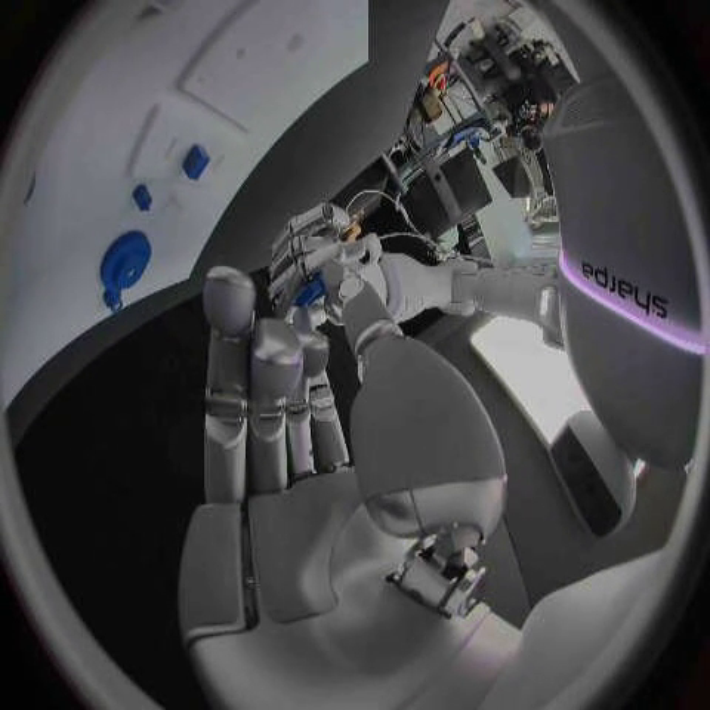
distance the spot at pixel column 332, row 133 to the spot at pixel column 515, row 459 (mm): 1986
camera range to the spot at pixel column 522, row 437 (mm): 1255
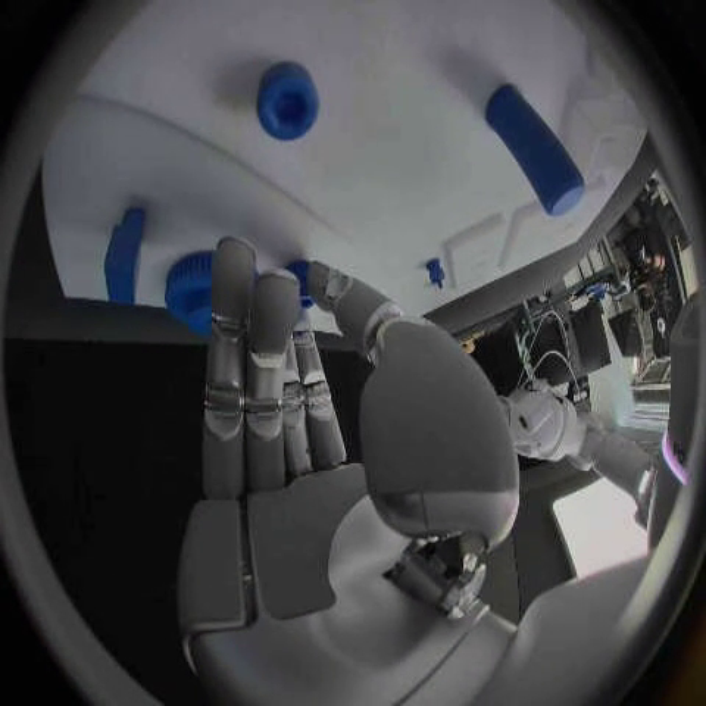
distance the spot at pixel column 322, row 200 to the spot at pixel column 449, row 205 (mm): 74
camera range to the spot at pixel column 411, row 183 (mm): 77
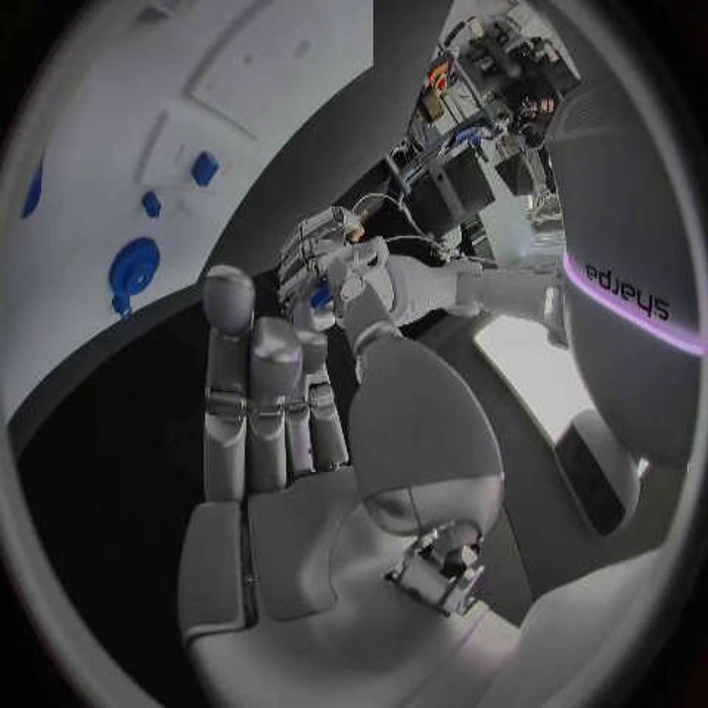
distance the spot at pixel column 475, row 357 to the spot at pixel column 204, row 219 (mm): 2424
camera range to the spot at pixel column 455, row 208 (mm): 909
